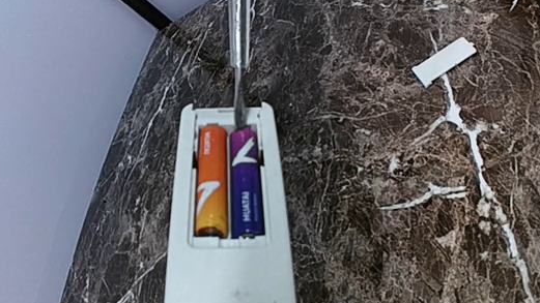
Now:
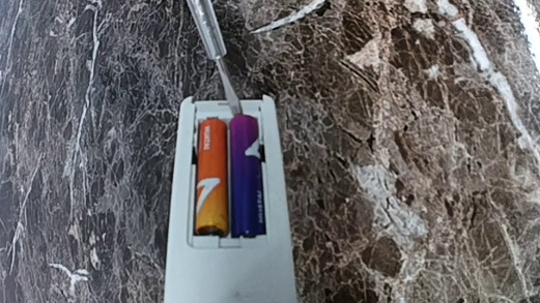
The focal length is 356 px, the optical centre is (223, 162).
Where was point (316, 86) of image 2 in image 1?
[414, 253]
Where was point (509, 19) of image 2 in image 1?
[535, 226]
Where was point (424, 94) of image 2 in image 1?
[476, 268]
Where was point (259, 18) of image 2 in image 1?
[385, 199]
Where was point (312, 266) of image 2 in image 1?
out of view
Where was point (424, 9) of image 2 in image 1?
[487, 215]
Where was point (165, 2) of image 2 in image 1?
[315, 164]
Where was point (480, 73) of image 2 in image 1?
[511, 259]
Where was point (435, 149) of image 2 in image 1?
[477, 301]
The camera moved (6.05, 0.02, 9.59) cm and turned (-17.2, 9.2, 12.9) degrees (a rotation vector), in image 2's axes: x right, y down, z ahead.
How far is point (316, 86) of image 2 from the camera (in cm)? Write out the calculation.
Same point in image 1: (414, 253)
Lens distortion: too large to triangulate
Estimated depth ≈ 15.4 cm
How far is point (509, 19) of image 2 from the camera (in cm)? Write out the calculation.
Same point in image 1: (535, 226)
Lens distortion: too large to triangulate
Estimated depth ≈ 10.2 cm
